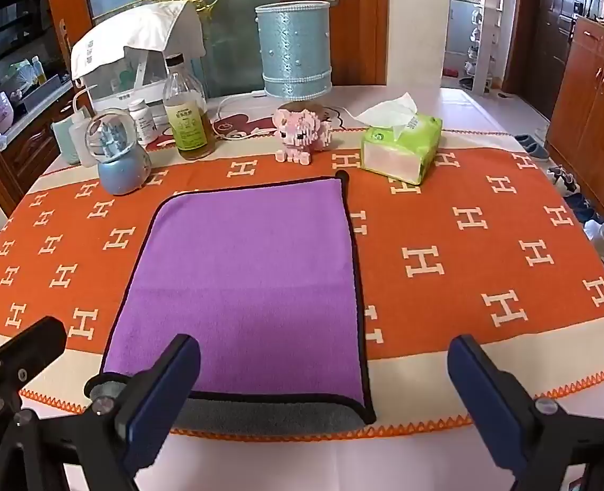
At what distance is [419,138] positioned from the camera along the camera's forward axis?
0.442 m

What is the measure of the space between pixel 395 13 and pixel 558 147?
5.909 feet

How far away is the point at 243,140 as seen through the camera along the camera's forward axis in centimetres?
60.5

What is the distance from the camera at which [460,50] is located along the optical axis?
101.84 inches

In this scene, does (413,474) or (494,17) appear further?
(494,17)

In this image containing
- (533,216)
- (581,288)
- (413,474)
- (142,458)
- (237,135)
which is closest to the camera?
(142,458)

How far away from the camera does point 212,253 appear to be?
15.93 inches

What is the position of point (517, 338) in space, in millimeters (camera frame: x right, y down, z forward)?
(232, 102, 286)

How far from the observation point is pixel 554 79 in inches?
75.94

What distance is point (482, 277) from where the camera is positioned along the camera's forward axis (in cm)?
34.6

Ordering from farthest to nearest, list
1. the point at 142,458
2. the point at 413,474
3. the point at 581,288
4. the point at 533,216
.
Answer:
the point at 533,216
the point at 581,288
the point at 413,474
the point at 142,458

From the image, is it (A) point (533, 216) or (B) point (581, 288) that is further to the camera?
(A) point (533, 216)

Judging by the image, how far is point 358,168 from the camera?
50.8cm

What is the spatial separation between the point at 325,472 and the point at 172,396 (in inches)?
8.29

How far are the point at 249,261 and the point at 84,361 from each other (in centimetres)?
24.9

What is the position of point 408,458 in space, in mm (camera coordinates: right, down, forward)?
(90, 187, 230)

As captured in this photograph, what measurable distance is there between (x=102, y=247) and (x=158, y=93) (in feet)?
1.304

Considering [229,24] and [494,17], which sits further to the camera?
[494,17]

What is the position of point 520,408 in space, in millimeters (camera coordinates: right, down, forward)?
(56, 43, 62)

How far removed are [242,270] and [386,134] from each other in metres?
0.287

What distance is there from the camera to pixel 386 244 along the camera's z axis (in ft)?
1.299

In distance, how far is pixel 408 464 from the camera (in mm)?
225

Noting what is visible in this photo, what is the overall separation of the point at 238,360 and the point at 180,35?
0.707m
